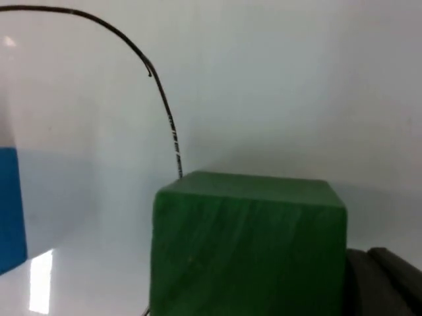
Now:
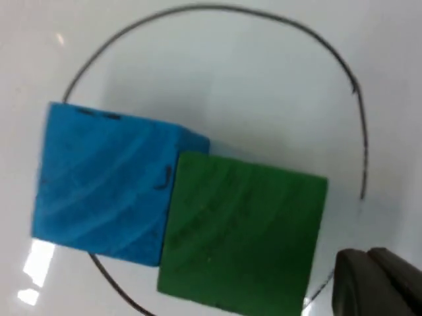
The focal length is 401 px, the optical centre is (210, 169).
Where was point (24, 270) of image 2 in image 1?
out of view
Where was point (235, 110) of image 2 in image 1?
[37, 112]
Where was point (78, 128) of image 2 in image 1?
out of view
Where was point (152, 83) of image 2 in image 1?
out of view
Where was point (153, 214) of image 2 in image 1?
out of view
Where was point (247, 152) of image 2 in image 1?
[60, 155]
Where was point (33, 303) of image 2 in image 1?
out of view
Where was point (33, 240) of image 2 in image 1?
out of view
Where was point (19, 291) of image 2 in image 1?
out of view
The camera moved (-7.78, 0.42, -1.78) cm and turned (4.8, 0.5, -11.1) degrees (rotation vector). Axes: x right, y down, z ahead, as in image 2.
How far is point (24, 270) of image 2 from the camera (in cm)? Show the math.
Same point in image 1: out of view, so can't triangulate
Estimated depth: about 20.1 cm
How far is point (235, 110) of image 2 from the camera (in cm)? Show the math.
Same point in image 1: (37, 112)
Lens distortion: small
Corrected for the turn = (37, 112) rotated by (-4.8, -0.5, 11.1) degrees = (46, 113)
Shift in x = 46 - 235 = -189 px
Pixels from centre = 46 - 210 = -164 px
Depth = (focal length * move right - pixels from centre * move ahead) / shift = (401 * (-7.78) - (-164) * (-1.78)) / (-189) = (-3119.78 - 291.92) / (-189) = -3411.7 / (-189) = 18.1 cm
